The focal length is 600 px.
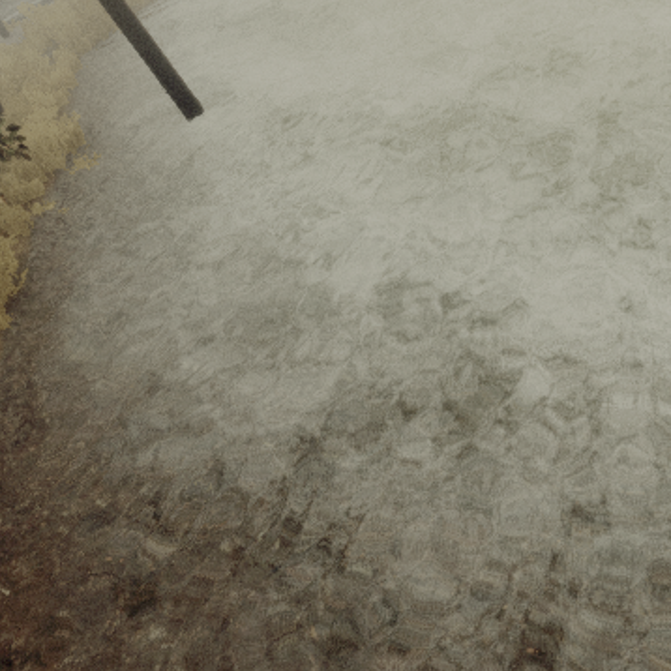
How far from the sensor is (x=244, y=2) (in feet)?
43.6

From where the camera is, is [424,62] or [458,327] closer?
[458,327]

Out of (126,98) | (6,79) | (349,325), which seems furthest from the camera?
(6,79)

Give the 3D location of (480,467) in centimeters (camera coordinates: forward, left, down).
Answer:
(345, -87, 79)

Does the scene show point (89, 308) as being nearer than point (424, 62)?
Yes

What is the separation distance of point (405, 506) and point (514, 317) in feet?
5.55

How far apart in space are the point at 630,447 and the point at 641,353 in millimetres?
761

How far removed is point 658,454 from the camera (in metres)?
3.17

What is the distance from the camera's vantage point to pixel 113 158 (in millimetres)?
8659

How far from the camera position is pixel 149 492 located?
4.05m

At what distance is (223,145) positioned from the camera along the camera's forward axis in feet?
26.4

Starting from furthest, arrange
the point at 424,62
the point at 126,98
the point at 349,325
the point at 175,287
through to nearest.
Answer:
the point at 126,98 > the point at 424,62 > the point at 175,287 > the point at 349,325

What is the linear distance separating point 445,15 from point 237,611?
935 cm

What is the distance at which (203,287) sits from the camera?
572 cm

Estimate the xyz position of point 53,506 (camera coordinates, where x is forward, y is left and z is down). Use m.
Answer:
(4.20, 1.87, 1.17)

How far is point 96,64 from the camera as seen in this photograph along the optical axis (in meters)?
12.6

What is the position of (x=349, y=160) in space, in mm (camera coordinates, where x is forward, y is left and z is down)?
(6836, -195, -1941)

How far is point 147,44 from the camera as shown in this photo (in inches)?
330

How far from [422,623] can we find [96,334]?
3984 millimetres

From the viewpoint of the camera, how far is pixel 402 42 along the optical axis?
920cm

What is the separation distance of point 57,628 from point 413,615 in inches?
80.5

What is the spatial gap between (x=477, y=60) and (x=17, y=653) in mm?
7912
